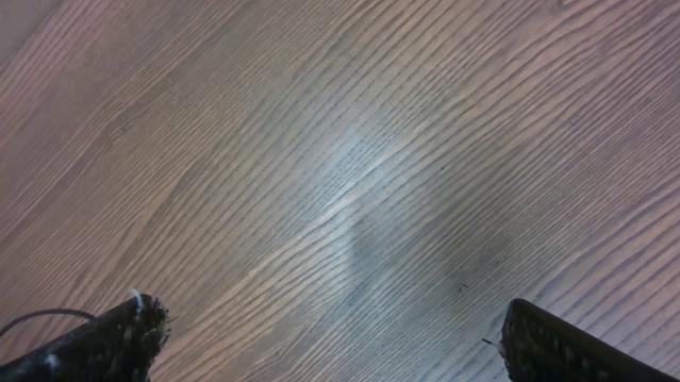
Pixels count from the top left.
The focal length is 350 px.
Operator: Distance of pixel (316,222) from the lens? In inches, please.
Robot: 12.6 inches.
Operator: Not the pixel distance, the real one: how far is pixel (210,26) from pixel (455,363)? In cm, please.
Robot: 39.4 centimetres.
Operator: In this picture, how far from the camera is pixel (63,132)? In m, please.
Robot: 0.373 metres.
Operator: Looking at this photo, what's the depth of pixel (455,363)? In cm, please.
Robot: 29.4 centimetres.
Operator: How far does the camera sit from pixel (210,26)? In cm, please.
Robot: 34.7 centimetres.
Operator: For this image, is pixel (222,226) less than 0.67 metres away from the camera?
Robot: Yep.
